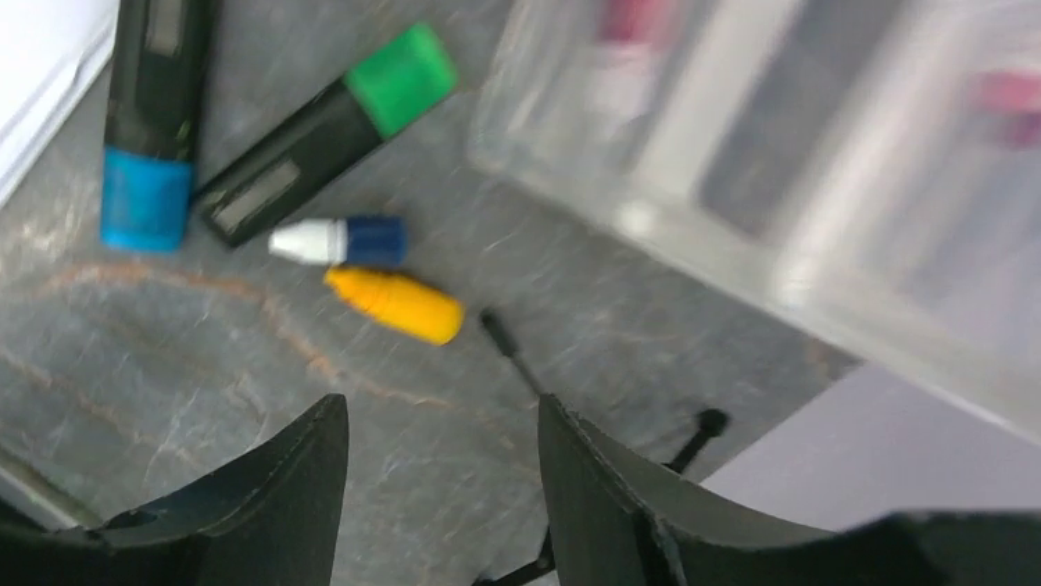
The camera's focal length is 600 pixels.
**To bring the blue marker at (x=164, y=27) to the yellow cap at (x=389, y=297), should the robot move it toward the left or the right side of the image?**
right

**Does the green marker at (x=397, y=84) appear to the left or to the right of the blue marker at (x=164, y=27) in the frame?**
right

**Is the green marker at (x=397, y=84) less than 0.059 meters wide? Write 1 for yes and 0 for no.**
1

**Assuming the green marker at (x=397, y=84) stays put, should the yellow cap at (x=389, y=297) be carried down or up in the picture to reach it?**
up

